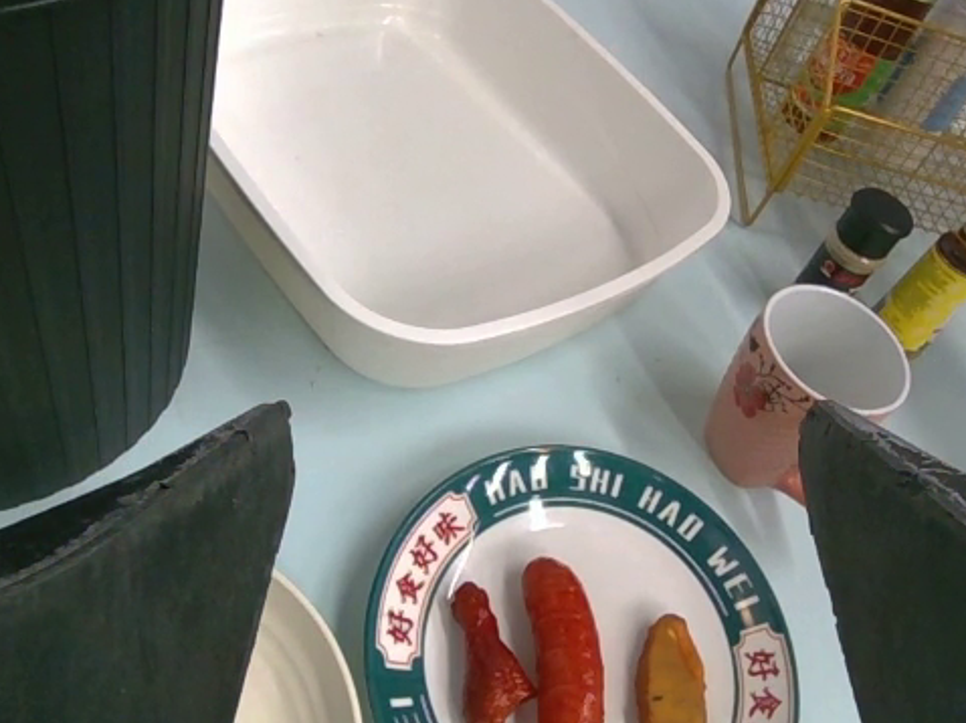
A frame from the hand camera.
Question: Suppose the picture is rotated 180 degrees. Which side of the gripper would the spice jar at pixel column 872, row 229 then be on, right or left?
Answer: left

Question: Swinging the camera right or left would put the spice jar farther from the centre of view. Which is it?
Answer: left

